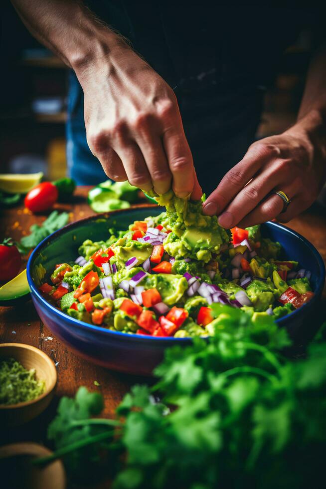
For the point at <82, 385> and the red tomato at <41, 197>, which is farther from the camera?
A. the red tomato at <41, 197> B. the point at <82, 385>
A
Compute the norm of the vector from the red tomato at <41, 197> to the point at <82, 385>.
A. 36.8 cm B. 62.0 cm C. 104.5 cm D. 21.8 cm
A
Which one is closer up, the point at <285, 163> or the point at <197, 110>?
A. the point at <285, 163> B. the point at <197, 110>
A
What's the depth to the point at <284, 152>?
A. 36.3 cm B. 55.5 cm
B
If I drew a straight line from the point at <197, 110> to the point at <285, 163>, how long would it be?
A. 24.9 cm B. 17.0 cm
A
